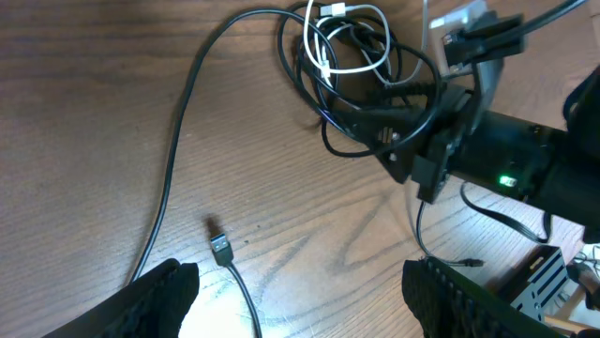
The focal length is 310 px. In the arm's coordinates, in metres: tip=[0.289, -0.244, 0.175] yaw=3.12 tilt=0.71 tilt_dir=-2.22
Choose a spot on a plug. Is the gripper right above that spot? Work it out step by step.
Plug: at (219, 243)
Where the gripper would land: (202, 227)
Error right in the picture: about 0.013 m
Error up in the picture: about -0.014 m
Picture right, in the arm's axes = (cos(yaw), sin(yaw)) = (cos(3.12), sin(3.12)) = (-1.000, 0.022)
Picture up, in the arm's axes = (-sin(yaw), cos(yaw)) = (-0.022, -1.000)
Move = error right * picture right + error up * picture up = 0.013 * (-1.000, 0.022) + (-0.014) * (-0.022, -1.000) = (-0.013, 0.014) m
Target = tip + move = (0.289, -0.244) + (-0.013, 0.014) = (0.276, -0.230) m
Distance to move = sqrt((-0.013)^2 + 0.014^2) = 0.019 m
Lined up (within 0.02 m)? 0.019 < 0.02, so yes
